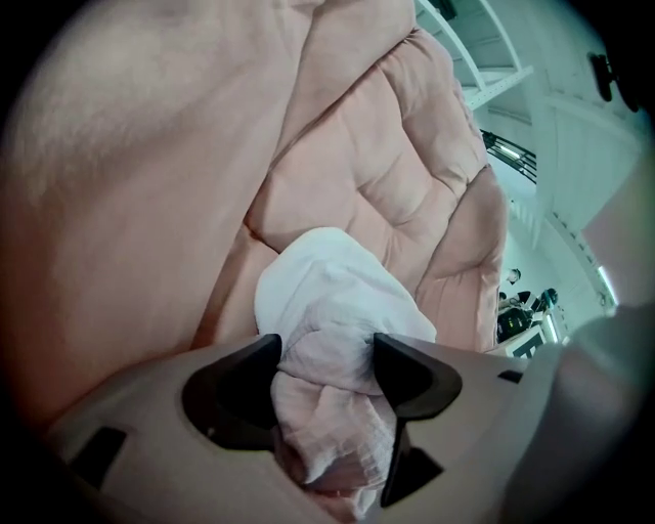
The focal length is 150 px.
(1) Is the spot at (382, 258) located more distant from the camera compared to the spot at (336, 215)? Return a boolean.
Solution: true
(2) Can you tell how far the spot at (396, 241) is from the camera?
Solution: It's roughly 27.1 centimeters from the lens.
(3) Between the spot at (288, 146) and the spot at (421, 179), what's closest to the camera?
Solution: Going with the spot at (288, 146).
(4) How far does the spot at (435, 241) lie from the point of view of this shot?
Solution: 28.8 centimeters, roughly.
(5) Could you estimate how far the spot at (375, 207) is from the camera?
Solution: It's about 25.2 centimeters away.
(6) what's the real distance the spot at (375, 207) to the spot at (336, 215)
Solution: ~9.9 centimeters
